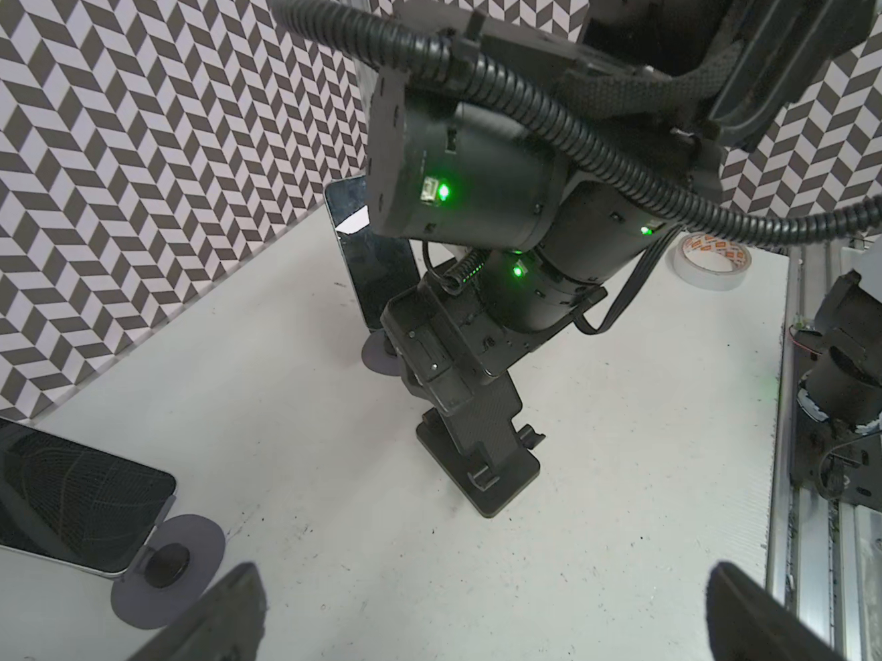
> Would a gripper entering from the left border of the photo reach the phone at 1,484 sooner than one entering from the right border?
Yes
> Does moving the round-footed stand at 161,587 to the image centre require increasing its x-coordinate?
Yes
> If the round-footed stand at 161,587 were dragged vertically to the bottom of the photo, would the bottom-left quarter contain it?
Yes
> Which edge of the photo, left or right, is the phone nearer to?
Left
